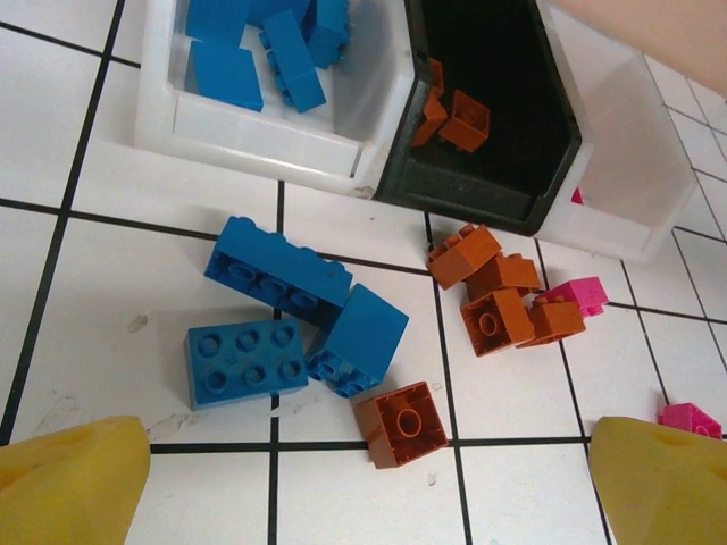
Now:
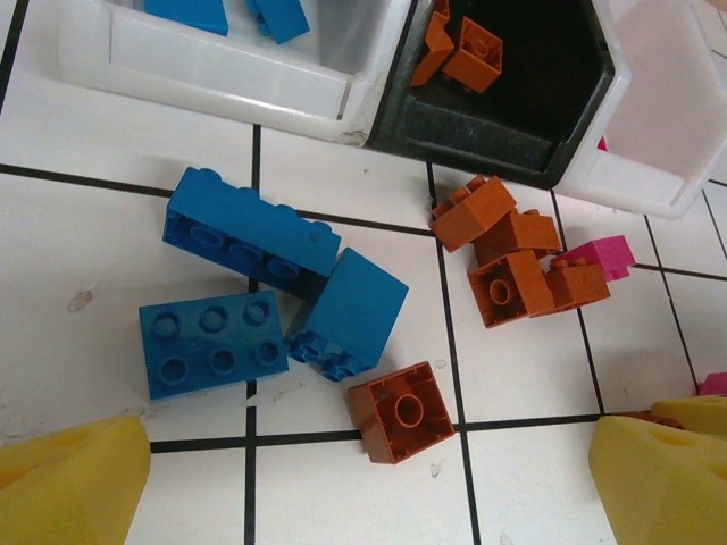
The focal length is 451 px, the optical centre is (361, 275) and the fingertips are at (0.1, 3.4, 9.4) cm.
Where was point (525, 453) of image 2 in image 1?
[512, 469]
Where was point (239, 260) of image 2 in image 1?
[267, 292]
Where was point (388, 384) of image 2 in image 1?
[391, 400]
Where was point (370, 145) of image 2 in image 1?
[377, 198]
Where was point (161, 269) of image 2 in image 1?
[203, 299]
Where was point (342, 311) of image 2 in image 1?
[353, 336]
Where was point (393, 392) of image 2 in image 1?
[396, 407]
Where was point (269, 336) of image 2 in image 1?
[293, 356]
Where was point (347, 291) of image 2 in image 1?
[357, 319]
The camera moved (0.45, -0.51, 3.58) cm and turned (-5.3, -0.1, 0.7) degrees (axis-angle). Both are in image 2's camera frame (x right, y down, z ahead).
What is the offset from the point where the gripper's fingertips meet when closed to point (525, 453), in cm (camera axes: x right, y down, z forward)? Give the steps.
Match in image 1: (512, 469)
Lens distortion: small
Corrected for the turn = (512, 469) rotated by (5.3, 0.1, -0.7) degrees = (510, 420)
Disparity in y = 420 - 453 = -33 px
Pixels from centre = 420 - 275 = 145 px
Depth = (focal length * move down - pixels from centre * move ahead) / disparity = (451 * (-0.51) - 145 * 3.58) / (-33) = (-230.01 - 519.1) / (-33) = -749.11 / (-33) = 22.7 cm
Right of the camera = (x - centre x) * depth / focal length = (525 - 361) * 22.7 / 451 = 8.3 cm
Down from the camera = (y - centre y) * depth / focal length = (453 - 275) * 22.7 / 451 = 9.0 cm
From the fingertips = (right, down, depth) - fingertips = (8.3, 9.0, 22.7) - (0.1, 3.4, 9.4) = (8.2, 5.6, 13.3) cm
Between the fingers? no
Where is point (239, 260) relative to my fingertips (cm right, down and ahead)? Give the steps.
Match in image 1: (267, 292)
Lens distortion: small
Corrected for the turn = (267, 292) rotated by (5.3, 0.1, -0.7) degrees = (268, 251)
Disparity in x = 268 - 239 = 29 px
Pixels from centre = 268 - 361 = -93 px
Depth = (focal length * move right - pixels from centre * move ahead) / disparity = (451 * 0.45 - (-93) * 3.58) / 29 = (202.95 - (-332.94)) / 29 = 535.89 / 29 = 18.5 cm
Right of the camera = (x - centre x) * depth / focal length = (239 - 361) * 18.5 / 451 = -5.0 cm
Down from the camera = (y - centre y) * depth / focal length = (260 - 275) * 18.5 / 451 = -0.6 cm
From the fingertips = (right, down, depth) - fingertips = (-5.0, -0.6, 18.5) - (0.1, 3.4, 9.4) = (-5.1, -4.0, 9.1) cm
Between the fingers? no
